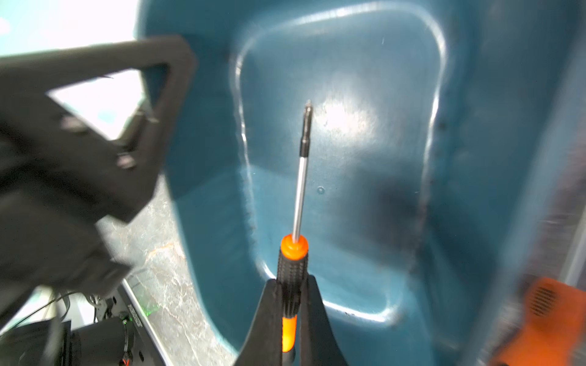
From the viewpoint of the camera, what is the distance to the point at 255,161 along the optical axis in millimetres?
172

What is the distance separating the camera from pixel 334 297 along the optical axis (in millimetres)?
180

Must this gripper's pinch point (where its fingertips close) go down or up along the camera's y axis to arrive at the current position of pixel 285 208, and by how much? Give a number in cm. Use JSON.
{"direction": "up", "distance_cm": 2.5}

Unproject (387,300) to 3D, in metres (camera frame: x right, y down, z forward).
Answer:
(0.078, 0.091, 0.161)

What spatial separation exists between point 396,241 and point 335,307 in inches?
3.23

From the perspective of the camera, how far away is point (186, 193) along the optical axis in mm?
139

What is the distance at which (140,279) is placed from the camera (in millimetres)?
331

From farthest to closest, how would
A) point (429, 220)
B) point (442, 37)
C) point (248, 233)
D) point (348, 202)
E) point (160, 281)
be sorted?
point (160, 281) → point (248, 233) → point (348, 202) → point (429, 220) → point (442, 37)

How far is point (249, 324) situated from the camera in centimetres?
17.7

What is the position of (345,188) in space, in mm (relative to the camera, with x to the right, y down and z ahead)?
(42, 7, 149)

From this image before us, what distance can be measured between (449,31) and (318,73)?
2.66 inches

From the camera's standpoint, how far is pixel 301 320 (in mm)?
76

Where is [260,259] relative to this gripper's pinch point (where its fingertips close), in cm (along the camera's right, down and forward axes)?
(-2.9, 2.5, 10.7)

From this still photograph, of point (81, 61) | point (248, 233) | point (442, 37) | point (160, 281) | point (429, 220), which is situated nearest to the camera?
point (81, 61)

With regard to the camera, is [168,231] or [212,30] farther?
[168,231]

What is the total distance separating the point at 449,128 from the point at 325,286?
0.483ft

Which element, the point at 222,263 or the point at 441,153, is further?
the point at 222,263

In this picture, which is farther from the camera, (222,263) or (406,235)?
(222,263)

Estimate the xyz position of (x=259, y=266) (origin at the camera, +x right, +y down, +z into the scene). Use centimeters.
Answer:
(-2.9, 8.2, 20.3)

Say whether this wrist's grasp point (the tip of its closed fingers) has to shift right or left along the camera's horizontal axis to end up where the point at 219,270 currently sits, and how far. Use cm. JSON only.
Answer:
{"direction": "left", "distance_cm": 5.8}

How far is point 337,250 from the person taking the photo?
17.0 centimetres

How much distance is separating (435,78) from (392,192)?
0.07m

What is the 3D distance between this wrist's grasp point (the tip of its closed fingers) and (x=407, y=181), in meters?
0.10

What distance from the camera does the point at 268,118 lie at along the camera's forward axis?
155 millimetres

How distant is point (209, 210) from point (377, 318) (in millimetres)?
157

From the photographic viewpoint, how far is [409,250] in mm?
143

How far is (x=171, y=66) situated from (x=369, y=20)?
0.11 metres
